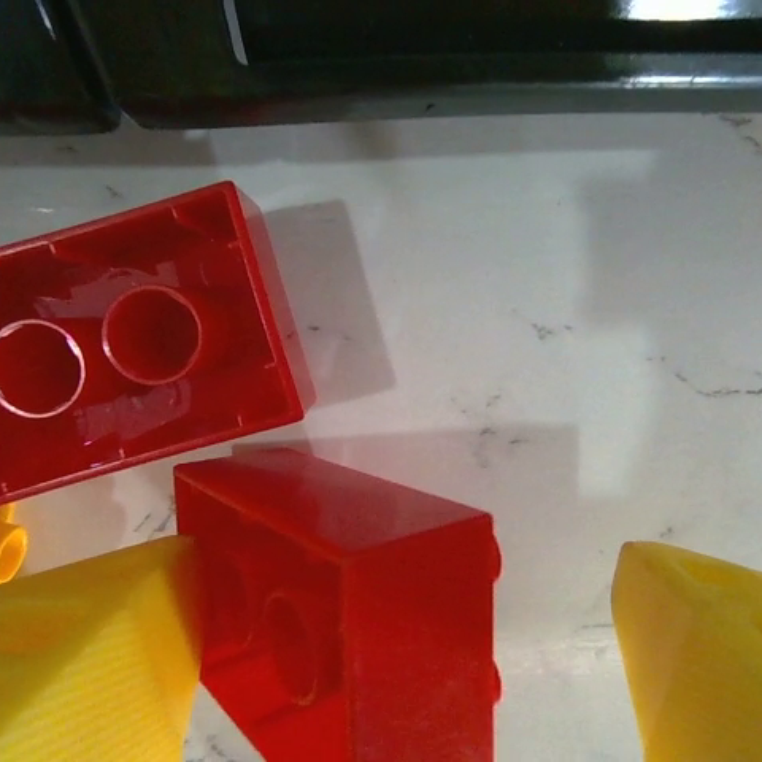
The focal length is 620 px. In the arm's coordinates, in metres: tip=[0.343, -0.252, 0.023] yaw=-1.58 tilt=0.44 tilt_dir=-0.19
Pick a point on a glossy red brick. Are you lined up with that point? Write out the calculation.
Glossy red brick: at (345, 621)
Where the gripper would land: (412, 571)
Error right in the image: about -0.009 m
Error up in the image: about 0.004 m
Image right, in the arm's axes = (cos(yaw), sin(yaw)) = (cos(-1.58), sin(-1.58)) = (-0.009, -1.000)
Image up, in the arm's axes = (-sin(yaw), cos(yaw)) = (1.000, -0.009)
Move = error right * image right + error up * image up = -0.009 * (-0.009, -1.000) + 0.004 * (1.000, -0.009) = (0.004, 0.009) m
Goal = tip + move = (0.343, -0.252) + (0.004, 0.009) = (0.347, -0.243) m
Length of the move = sqrt(0.004^2 + 0.009^2) = 0.010 m
Lined up (within 0.02 m)? 0.010 < 0.02, so yes
